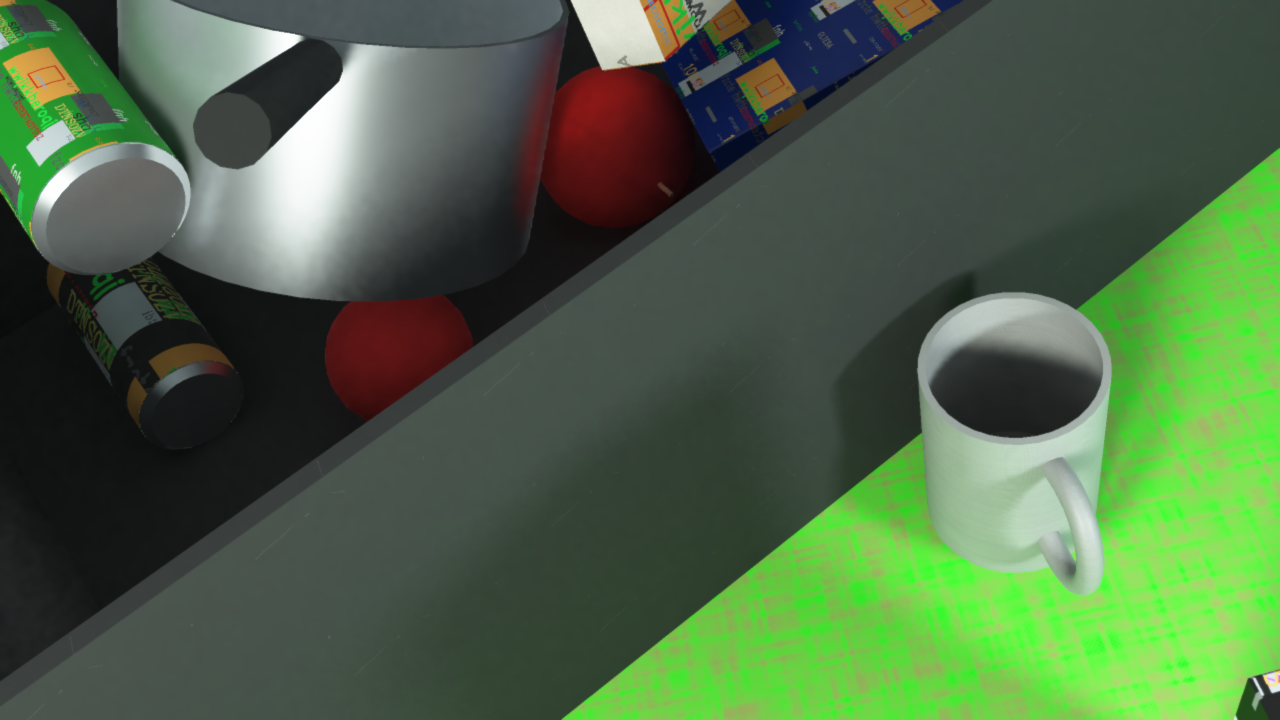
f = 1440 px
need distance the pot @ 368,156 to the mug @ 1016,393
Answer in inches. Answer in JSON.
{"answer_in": 11.4}
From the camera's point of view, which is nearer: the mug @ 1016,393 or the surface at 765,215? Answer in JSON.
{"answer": "surface at 765,215"}
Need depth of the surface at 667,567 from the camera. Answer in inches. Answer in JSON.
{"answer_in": 22.8}
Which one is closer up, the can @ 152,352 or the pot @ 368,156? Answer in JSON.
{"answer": "pot"}
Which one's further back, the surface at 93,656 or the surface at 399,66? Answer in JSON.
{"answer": "surface at 399,66"}
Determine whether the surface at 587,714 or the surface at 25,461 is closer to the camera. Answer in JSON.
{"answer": "surface at 587,714"}
